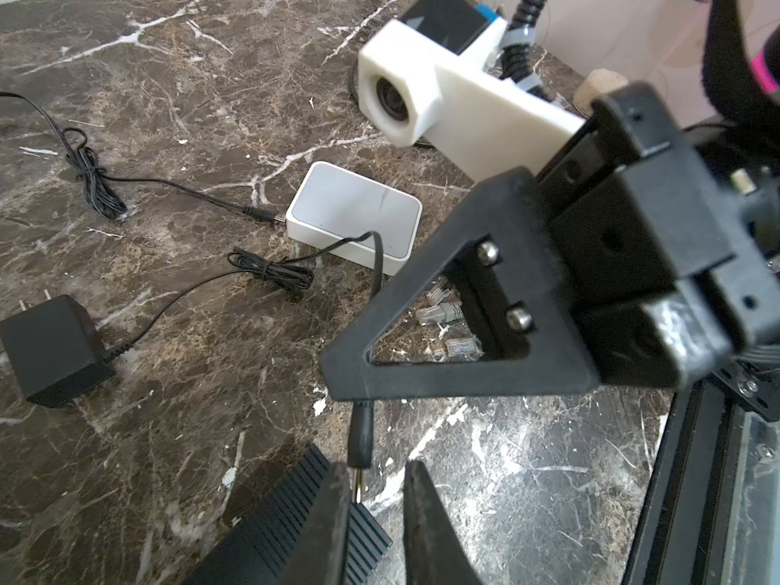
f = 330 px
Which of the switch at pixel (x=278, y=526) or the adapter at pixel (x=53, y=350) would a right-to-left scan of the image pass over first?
the switch

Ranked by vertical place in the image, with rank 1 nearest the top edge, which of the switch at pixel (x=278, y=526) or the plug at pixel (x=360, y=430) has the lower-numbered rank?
the plug

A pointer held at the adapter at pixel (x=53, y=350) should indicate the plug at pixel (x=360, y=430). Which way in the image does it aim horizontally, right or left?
right

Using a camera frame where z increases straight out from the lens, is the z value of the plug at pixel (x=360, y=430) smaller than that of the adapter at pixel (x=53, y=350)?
yes

